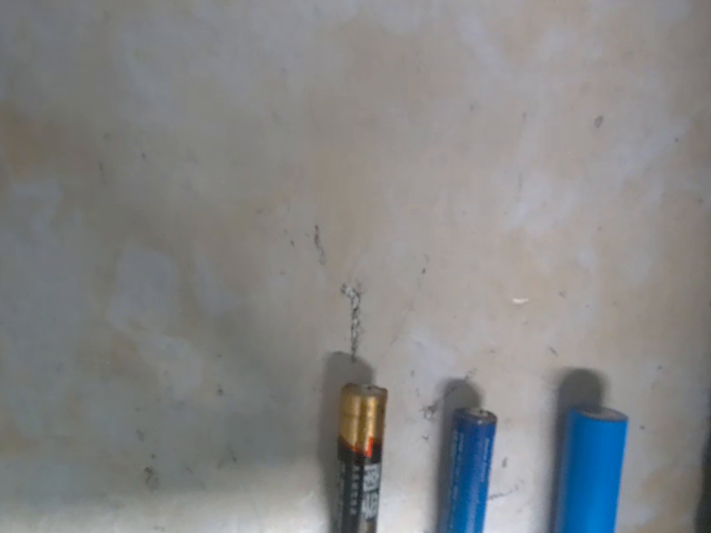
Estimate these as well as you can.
Operator: The spot at (47, 40) — depth, in centimeters? Roughly is fine.
Robot: 11
Operator: Tell me the distance between the camera and the spot at (624, 274). [centimeters] Roughly is fine.
Robot: 13
Operator: I'd like the distance from the camera to the spot at (387, 13). [centimeters] Roughly is fine.
Robot: 12
Operator: How far from the camera would you say the spot at (6, 471) is, in centimeters? Roughly is fine.
Robot: 11
